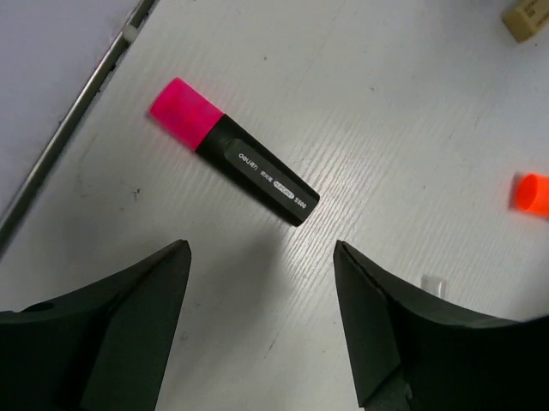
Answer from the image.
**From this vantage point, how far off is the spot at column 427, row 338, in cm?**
It's about 6.0 cm away.

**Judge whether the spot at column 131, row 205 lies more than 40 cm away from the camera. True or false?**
False.

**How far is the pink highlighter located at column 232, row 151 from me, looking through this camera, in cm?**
It's about 18.0 cm away.

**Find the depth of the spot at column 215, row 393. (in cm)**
19.8 cm, roughly.

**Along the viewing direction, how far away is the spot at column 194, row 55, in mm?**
It's about 191 mm away.

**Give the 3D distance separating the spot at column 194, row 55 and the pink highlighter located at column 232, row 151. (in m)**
My estimate is 0.063 m.

